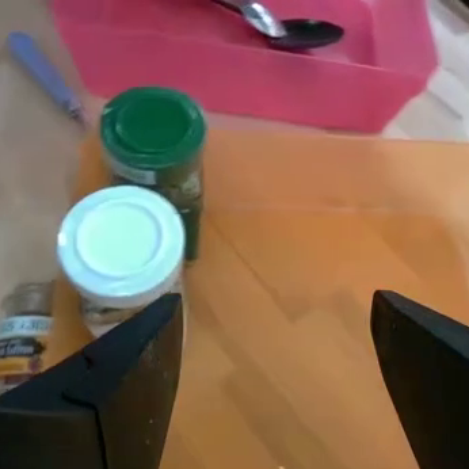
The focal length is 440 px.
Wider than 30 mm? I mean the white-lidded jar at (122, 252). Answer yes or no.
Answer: yes
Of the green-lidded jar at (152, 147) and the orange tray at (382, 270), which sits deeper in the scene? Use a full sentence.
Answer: Of the green-lidded jar at (152, 147) and the orange tray at (382, 270), the one sitting further away is the orange tray.
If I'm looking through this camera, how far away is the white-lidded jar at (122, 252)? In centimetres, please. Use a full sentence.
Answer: From the viewpoint of this photo, the white-lidded jar at (122, 252) is 15.5 cm away.
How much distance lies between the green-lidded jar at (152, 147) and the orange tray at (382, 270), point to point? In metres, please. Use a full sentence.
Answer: The straight-line distance between the green-lidded jar at (152, 147) and the orange tray at (382, 270) is 0.178 m.
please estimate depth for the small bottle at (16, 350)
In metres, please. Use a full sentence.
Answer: The small bottle at (16, 350) is at a depth of 0.200 m.
